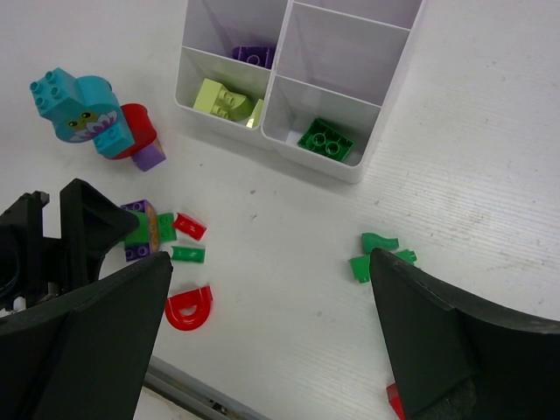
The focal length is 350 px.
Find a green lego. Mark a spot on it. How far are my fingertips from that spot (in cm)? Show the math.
Where the fingertips would meet: at (269, 257), depth ≈ 14.9 cm
Green lego: at (321, 139), depth ≈ 34.9 cm
Forward = object depth - fingertip depth = 34.9 - 14.9 = 20.0 cm
Right of the fingertips ≈ 4.5 cm
Down from the fingertips ≈ -9.3 cm
Straight-line distance = √(forward² + right² + down²) = √(20.0² + 4.5² + (-9.3)²) = 22.5 cm
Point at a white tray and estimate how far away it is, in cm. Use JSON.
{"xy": [345, 50], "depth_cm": 29.9}
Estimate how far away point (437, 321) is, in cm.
8.5
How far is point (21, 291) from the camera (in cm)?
22.3
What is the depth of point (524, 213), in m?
0.313
